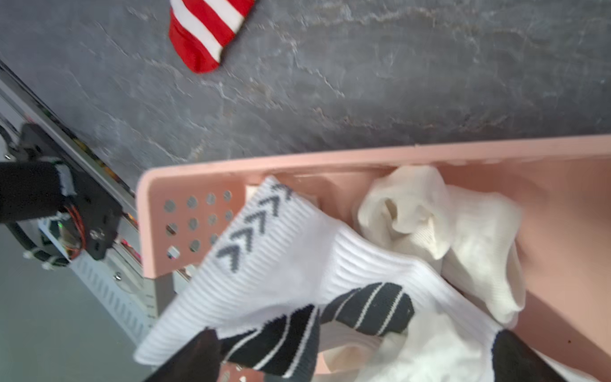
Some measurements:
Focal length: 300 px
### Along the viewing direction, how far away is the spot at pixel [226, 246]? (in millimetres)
141 millimetres.

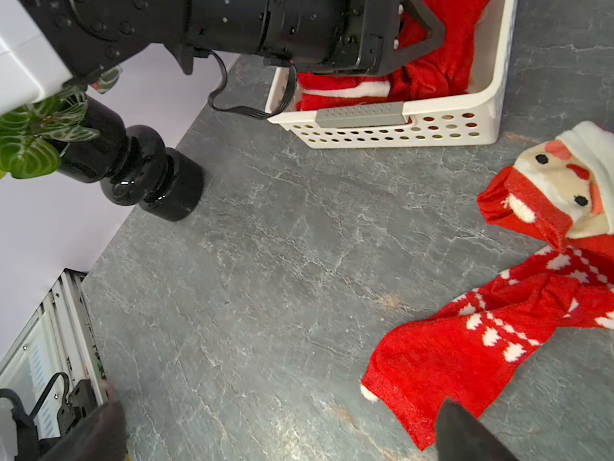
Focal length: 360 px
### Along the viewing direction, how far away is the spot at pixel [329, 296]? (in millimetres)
362 millimetres.

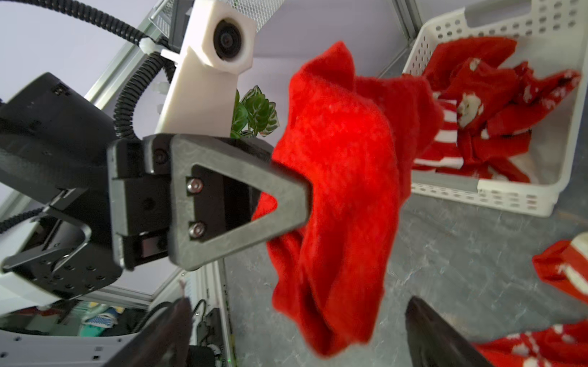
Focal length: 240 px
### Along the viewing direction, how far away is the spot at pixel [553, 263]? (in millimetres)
251 millimetres.

